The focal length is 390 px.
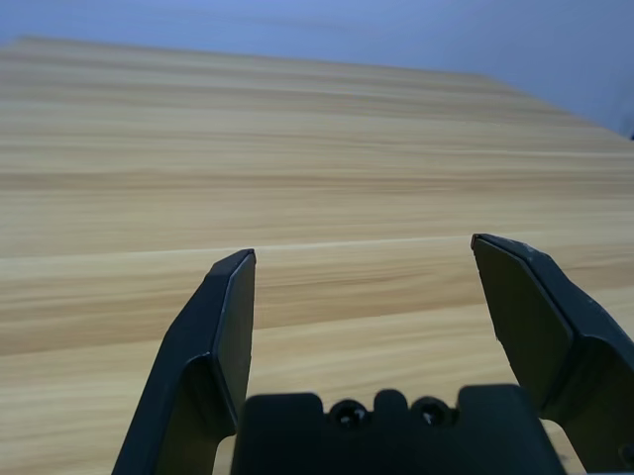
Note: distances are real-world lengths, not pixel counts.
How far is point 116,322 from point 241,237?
9.7cm

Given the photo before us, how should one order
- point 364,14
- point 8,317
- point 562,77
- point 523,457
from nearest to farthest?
point 523,457
point 8,317
point 364,14
point 562,77

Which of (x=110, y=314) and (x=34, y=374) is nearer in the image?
(x=34, y=374)

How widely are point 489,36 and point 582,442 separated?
81.8 centimetres

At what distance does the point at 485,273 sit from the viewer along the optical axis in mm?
118

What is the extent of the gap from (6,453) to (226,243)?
151 mm

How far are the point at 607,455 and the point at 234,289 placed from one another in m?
0.084

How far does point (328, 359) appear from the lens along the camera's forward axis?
0.199 m

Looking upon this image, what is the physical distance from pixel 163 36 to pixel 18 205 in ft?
1.463

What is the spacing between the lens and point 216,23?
610 millimetres

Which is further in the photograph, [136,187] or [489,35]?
[489,35]

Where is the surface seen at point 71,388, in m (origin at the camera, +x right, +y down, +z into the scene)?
(-0.109, 0.066, 0.171)

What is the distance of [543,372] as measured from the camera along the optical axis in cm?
8.5

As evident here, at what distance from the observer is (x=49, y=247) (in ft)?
0.775

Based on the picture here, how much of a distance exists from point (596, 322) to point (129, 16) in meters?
0.696

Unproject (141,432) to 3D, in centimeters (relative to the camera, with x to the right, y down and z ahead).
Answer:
(-2.9, 3.1, 6.3)

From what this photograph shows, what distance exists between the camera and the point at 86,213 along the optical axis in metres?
0.267

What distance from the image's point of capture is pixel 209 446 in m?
0.081

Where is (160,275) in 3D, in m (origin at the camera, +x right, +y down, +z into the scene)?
(-0.093, 0.021, 0.232)

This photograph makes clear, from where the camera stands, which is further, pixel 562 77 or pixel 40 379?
pixel 562 77

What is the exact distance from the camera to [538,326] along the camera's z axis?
0.291 feet

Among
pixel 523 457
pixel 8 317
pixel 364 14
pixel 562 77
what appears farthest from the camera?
pixel 562 77

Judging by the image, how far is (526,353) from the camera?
93 mm
